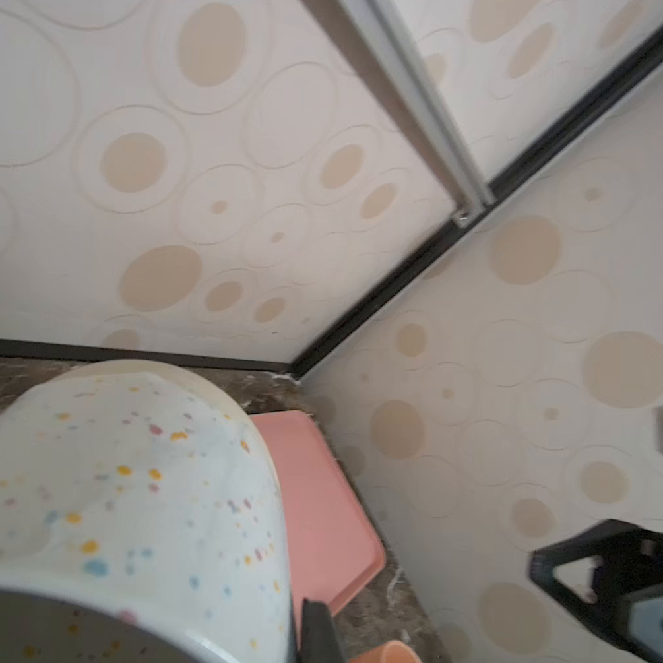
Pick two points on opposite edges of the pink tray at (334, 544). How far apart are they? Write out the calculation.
True size ≈ 29.9 cm
Edges: (301, 411), (344, 605)
Apparent size = √((344 − 301)² + (605 − 411)²) = 199 px
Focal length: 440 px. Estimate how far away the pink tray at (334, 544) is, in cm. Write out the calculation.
Distance = focal length × true size / apparent size = 440 × 29.9 / 199 = 66.1 cm
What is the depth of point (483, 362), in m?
0.747
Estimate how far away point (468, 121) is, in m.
0.572
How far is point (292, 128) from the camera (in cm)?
45.1
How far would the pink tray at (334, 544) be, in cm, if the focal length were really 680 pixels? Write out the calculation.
Distance = focal length × true size / apparent size = 680 × 29.9 / 199 = 102.2 cm
